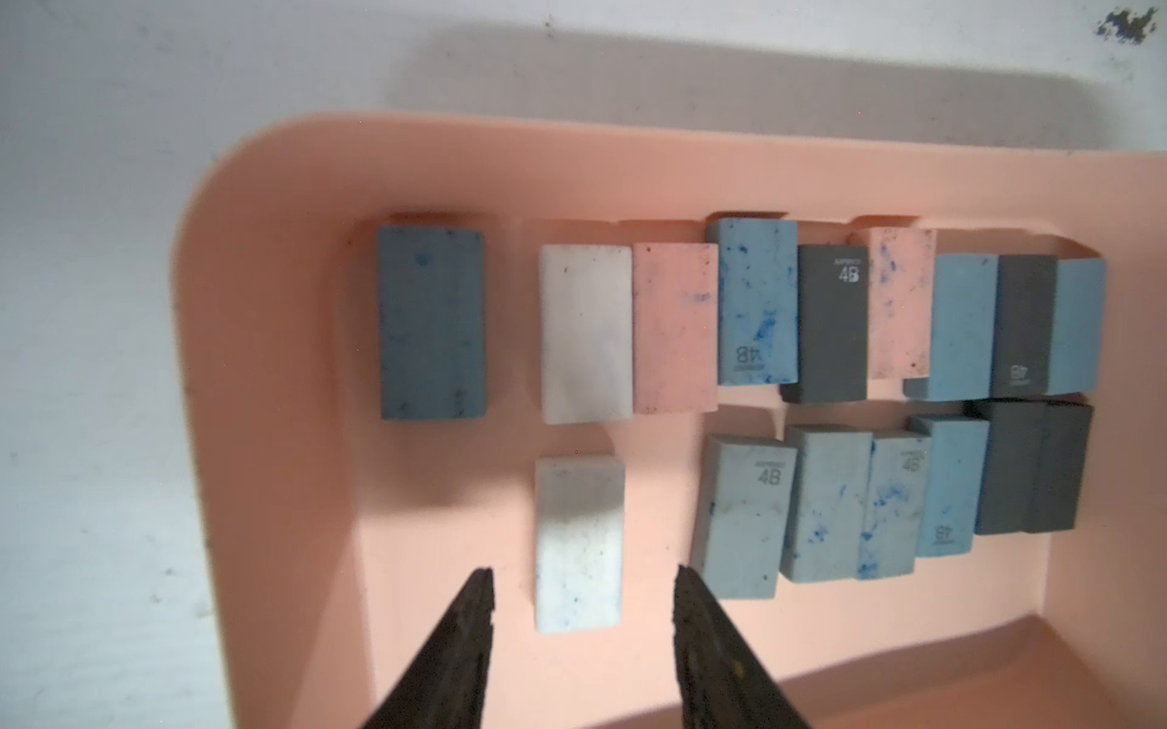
**If you pull the salmon-pink storage box seen at (358, 509) toward the centre of the photo, on which side of it are you, left or right?
a. left
b. right**
b

**Is the salmon-pink storage box seen at (358, 509) closer to the left or right edge of the photo?
a. right
b. left**
b

